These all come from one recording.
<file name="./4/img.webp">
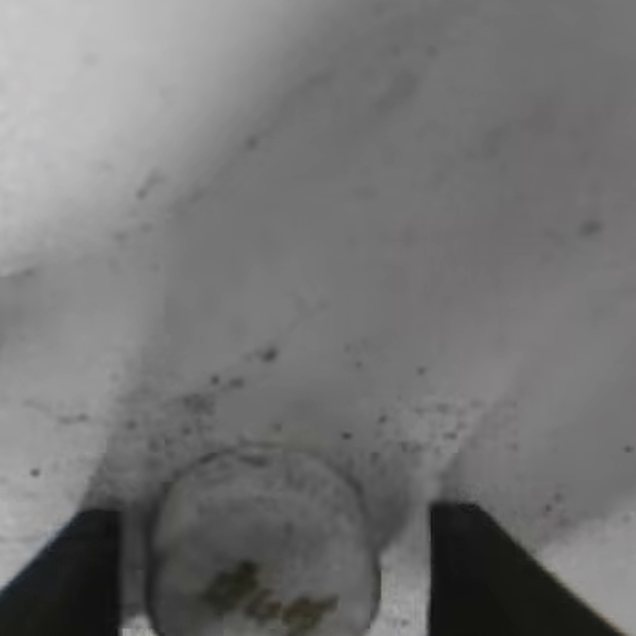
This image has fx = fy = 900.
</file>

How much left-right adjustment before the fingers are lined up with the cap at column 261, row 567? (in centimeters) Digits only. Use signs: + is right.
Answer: -0.2
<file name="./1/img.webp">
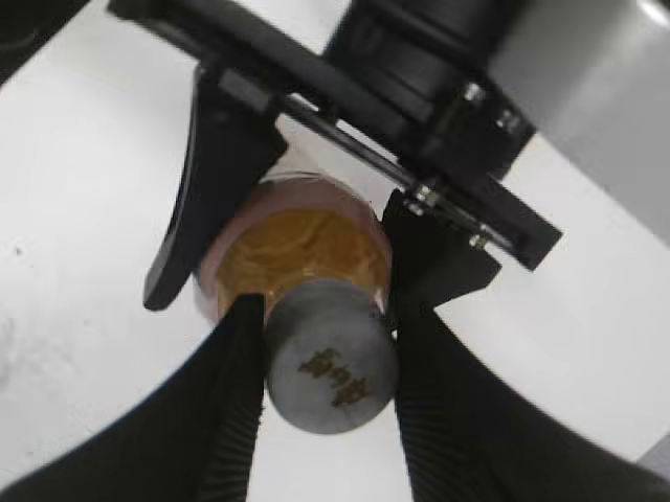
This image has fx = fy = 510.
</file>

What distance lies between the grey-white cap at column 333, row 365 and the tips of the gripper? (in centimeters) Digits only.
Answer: 1.9
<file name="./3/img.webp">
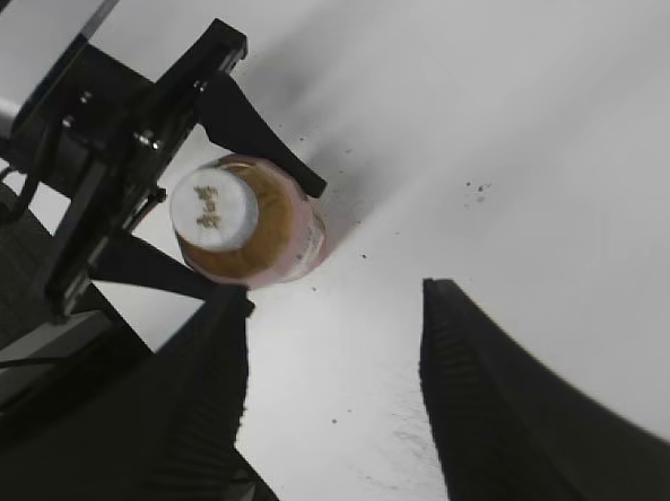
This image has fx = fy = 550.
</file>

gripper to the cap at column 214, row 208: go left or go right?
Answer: left
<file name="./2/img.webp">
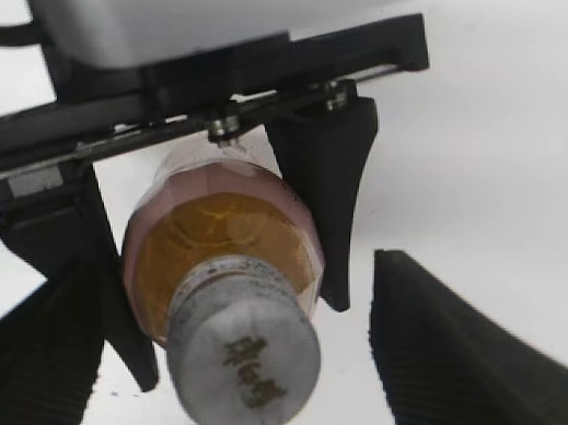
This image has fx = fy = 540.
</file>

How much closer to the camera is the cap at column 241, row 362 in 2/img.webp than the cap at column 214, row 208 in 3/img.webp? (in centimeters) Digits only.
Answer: 9.7
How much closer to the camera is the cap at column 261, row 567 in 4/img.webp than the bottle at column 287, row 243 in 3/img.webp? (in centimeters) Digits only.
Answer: 12.5
